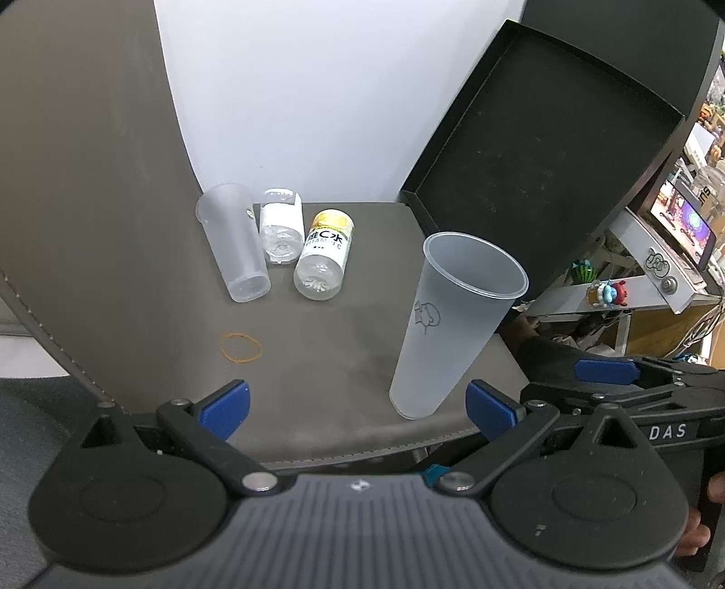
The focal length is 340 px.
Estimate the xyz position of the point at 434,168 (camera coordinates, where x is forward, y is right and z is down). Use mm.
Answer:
(599, 138, -253)

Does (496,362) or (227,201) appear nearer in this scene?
(227,201)

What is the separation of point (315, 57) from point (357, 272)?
1.077 ft

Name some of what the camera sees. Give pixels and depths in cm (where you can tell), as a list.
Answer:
- gray table (136, 227): 24.5 cm
- big frosted cup (447, 326): 24.6 cm
- white wall (295, 91): 43.1 cm
- white bottle (281, 231): 42.3 cm
- thin rubber band (241, 348)
- black tray (544, 159): 39.9 cm

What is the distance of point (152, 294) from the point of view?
265mm

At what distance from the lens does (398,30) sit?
0.384m

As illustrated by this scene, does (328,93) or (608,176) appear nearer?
(608,176)

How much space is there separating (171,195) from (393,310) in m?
0.319

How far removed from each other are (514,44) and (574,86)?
0.154 metres

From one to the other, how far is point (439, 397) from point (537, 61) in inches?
20.07

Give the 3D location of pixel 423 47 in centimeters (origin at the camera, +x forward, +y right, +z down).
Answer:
(41.5, 9.7, -39.7)

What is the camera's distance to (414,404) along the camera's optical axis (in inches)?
13.24

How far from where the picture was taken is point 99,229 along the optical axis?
0.589 feet

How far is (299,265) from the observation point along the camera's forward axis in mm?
413

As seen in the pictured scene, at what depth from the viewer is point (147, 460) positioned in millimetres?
60

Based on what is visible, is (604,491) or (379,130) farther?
(379,130)

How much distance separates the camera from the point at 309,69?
40.8 centimetres

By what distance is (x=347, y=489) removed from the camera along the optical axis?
0.060m
